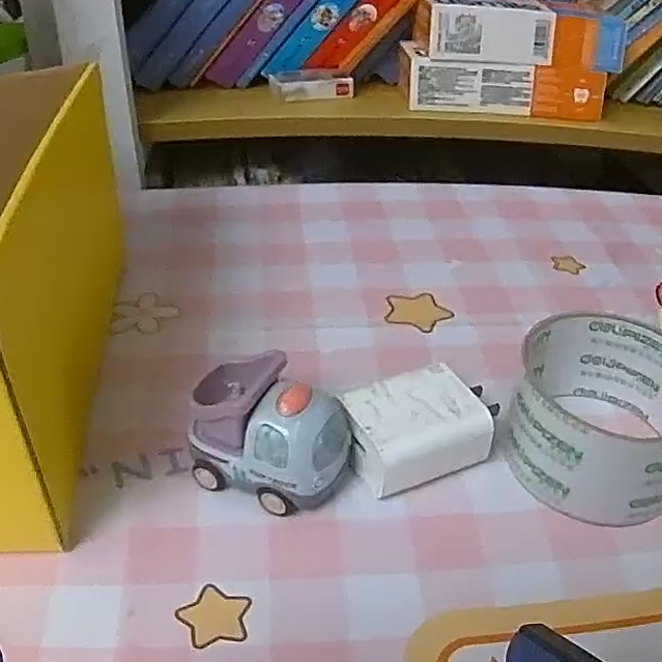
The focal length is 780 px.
Q1. Based on the photo, is the white charger plug too wide to grip with fingers that open to 32 mm?
A1. Yes

Q2. In the wrist camera's frame, what's the left/right, up/down and forward/back translation from the small grey-purple toy truck at [269, 444] to the white charger plug at [418, 429]?
A2. 55 mm to the right, 6 mm up, 9 mm forward

